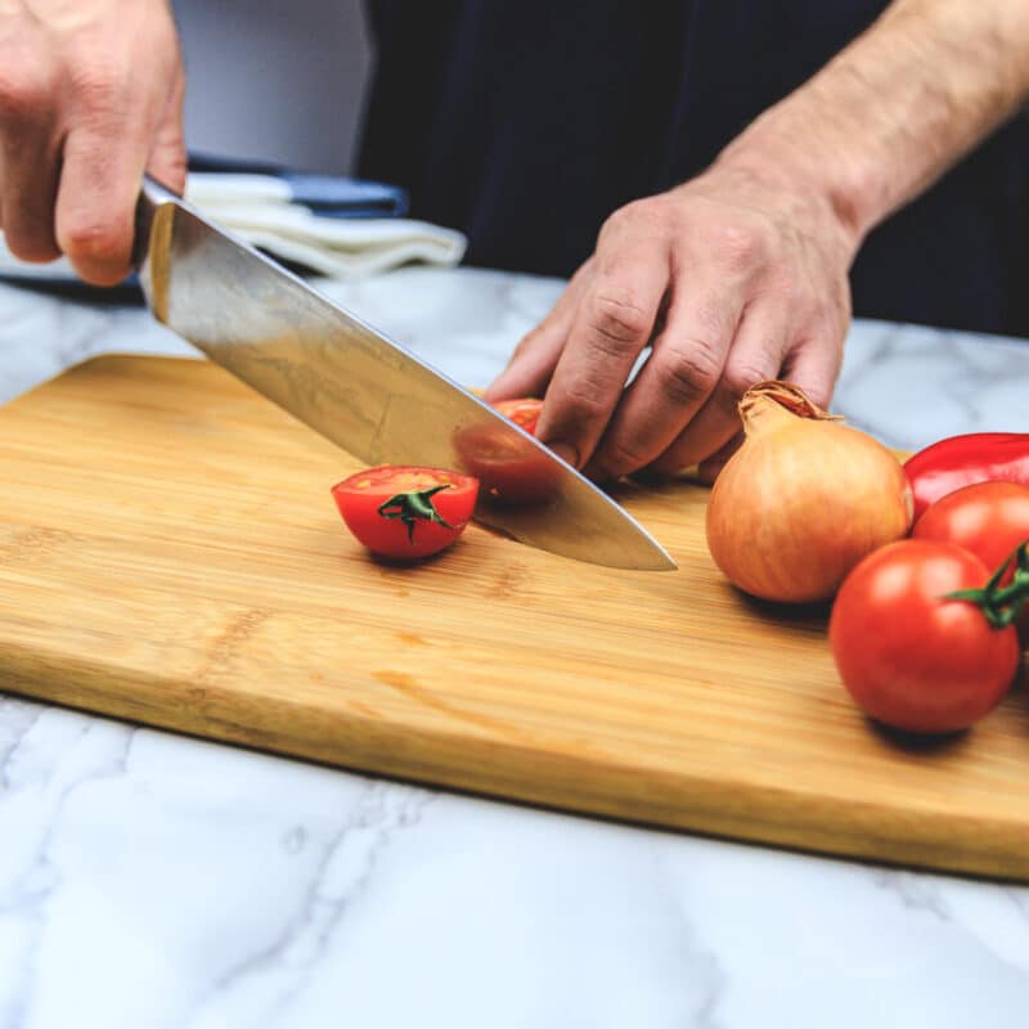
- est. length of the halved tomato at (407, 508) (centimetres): 5
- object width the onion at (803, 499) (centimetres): 6
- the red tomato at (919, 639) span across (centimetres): 6
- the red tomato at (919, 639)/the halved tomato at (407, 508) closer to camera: red tomato
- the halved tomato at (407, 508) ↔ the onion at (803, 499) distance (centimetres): 13
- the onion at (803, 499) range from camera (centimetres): 55
